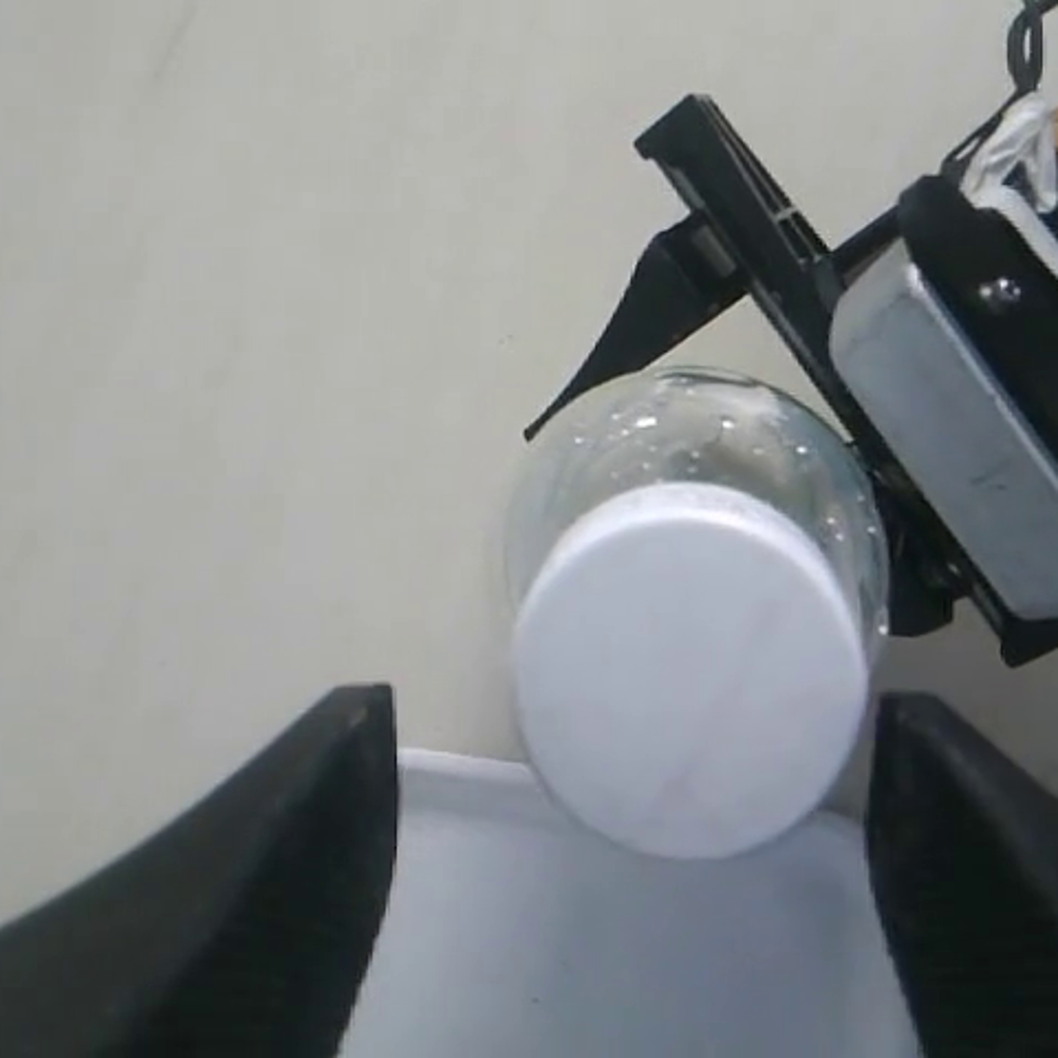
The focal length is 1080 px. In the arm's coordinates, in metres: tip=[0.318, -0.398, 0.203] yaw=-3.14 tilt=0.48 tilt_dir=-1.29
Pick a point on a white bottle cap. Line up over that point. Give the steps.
White bottle cap: pixel (686, 668)
Spot straight below the gripper: (653, 762)
Offset right in the picture ≈ 0.004 m
Offset up in the picture ≈ 0.011 m
Picture right, in the arm's axes = (cos(yaw), sin(yaw)) = (cos(-3.14), sin(-3.14)) = (-1.000, -0.002)
Picture up, in the arm's axes = (-sin(yaw), cos(yaw)) = (0.002, -1.000)
Move = offset right × picture right + offset up × picture up = 0.004 × (-1.000, -0.002) + 0.011 × (0.002, -1.000) = (-0.004, -0.011) m
Target = tip + move = (0.318, -0.398) + (-0.004, -0.011) = (0.314, -0.409) m
Distance to move = √((-0.004)² + (-0.011)²) = 0.012 m
Lined up to begin with (within 0.02 m)? 0.012 < 0.02, so yes
